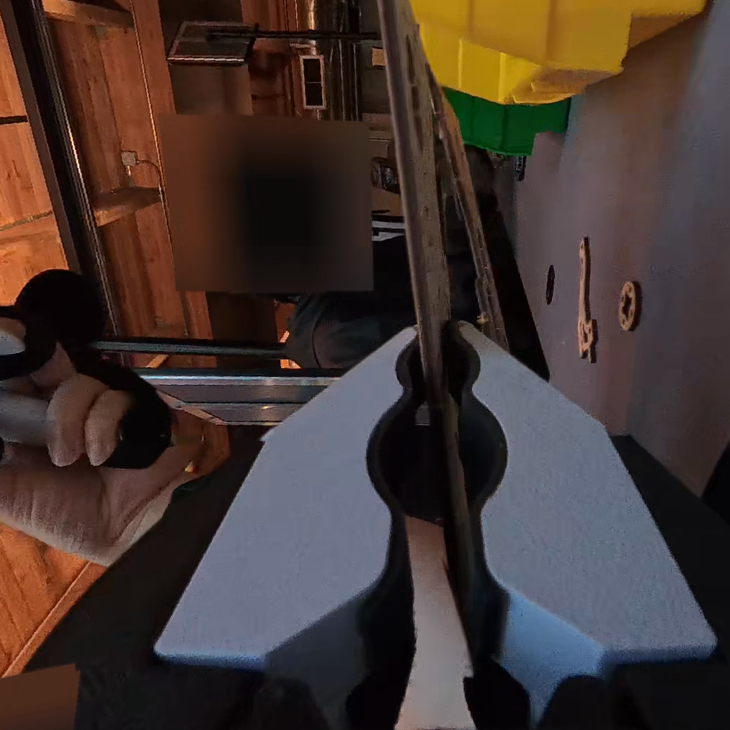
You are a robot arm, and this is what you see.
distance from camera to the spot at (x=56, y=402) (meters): 0.311
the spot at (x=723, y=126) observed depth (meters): 0.165
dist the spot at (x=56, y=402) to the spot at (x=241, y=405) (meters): 0.353
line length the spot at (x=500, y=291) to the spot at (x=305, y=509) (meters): 0.714
